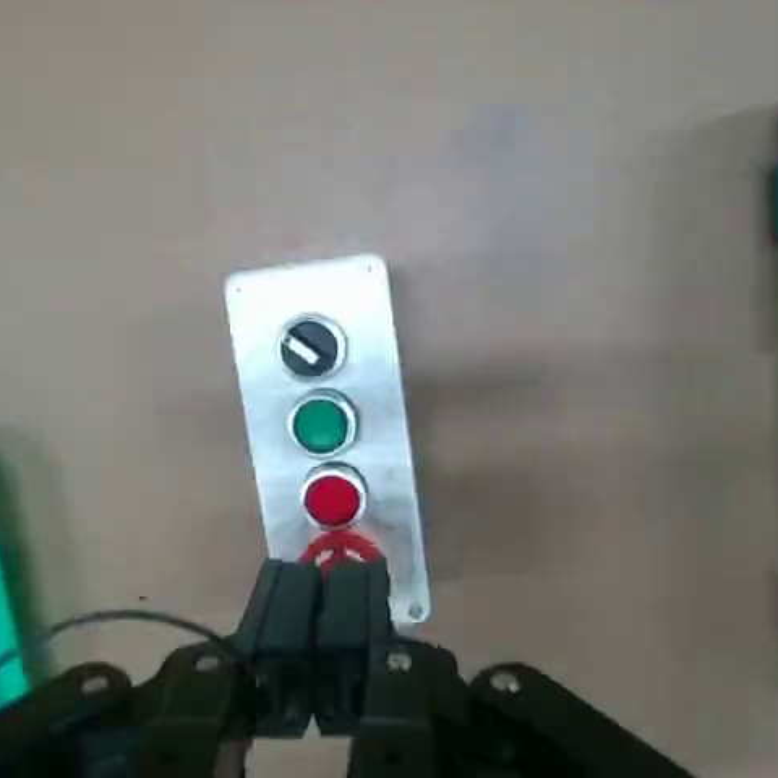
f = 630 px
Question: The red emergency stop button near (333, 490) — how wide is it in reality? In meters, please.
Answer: 0.027 m

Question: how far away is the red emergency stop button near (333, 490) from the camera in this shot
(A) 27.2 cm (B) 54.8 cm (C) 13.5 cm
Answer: A

